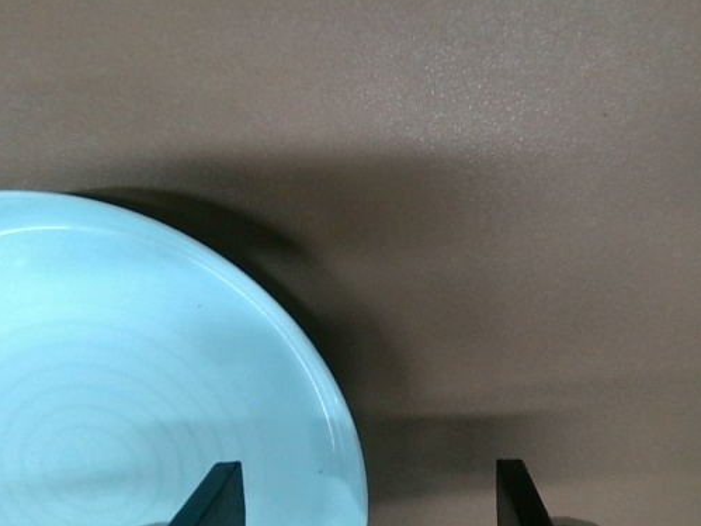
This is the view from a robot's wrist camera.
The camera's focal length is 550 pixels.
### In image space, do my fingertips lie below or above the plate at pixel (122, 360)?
The fingertips appear below the plate at pixel (122, 360) in the picture.

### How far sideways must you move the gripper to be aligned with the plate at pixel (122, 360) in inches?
I'd say 3 inches to the left.

